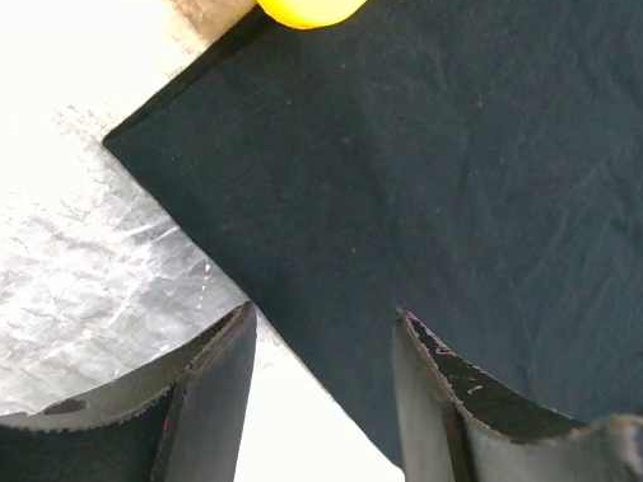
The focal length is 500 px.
Input: i need the depth for the spot at 564,253
[millimeters]
Output: Approx. 328 millimetres
Input: The spot at 540,399 — depth? [millimeters]
Output: Approx. 368 millimetres
Input: Give me the difference in range between the spot at 466,350 and the spot at 369,257, the first being farther. [millimeters]
Output: Approx. 59 millimetres
Input: For the spot at 627,252 and the spot at 498,323, which is farther from the camera?
Output: The spot at 627,252
Input: From this vantage point, how far off is the spot at 94,115? [millimeters]
Output: Approx. 177 millimetres
